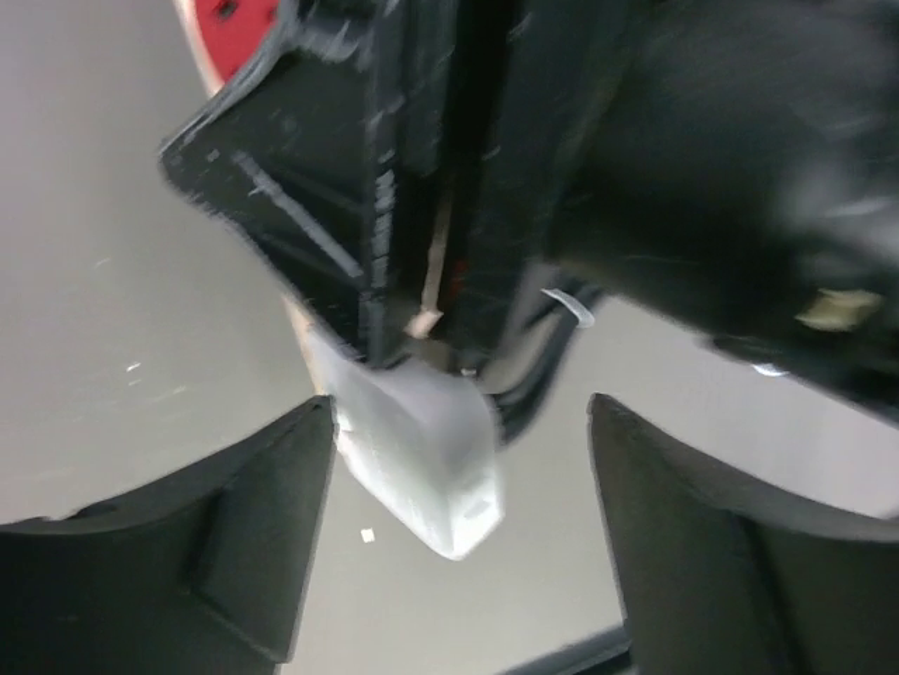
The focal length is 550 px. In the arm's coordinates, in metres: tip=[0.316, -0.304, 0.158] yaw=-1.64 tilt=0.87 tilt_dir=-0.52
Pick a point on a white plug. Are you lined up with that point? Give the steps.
White plug: pixel (423, 456)
Going straight down, the gripper lands at: (460, 409)
Offset right in the image ≈ -0.018 m
Offset up in the image ≈ -0.005 m
Image right, in the arm's axes = (cos(yaw), sin(yaw)) = (cos(-1.64), sin(-1.64)) = (-0.069, -0.998)
Image up, in the arm's axes = (-sin(yaw), cos(yaw)) = (0.998, -0.069)
Move = offset right × image right + offset up × image up = -0.018 × (-0.069, -0.998) + (-0.005) × (0.998, -0.069) = (-0.004, 0.018) m
Target = tip + move = (0.316, -0.304) + (-0.004, 0.018) = (0.312, -0.286) m
Distance to move = √((-0.004)² + 0.018²) = 0.018 m
Lined up (within 0.02 m)? 0.018 < 0.02, so yes
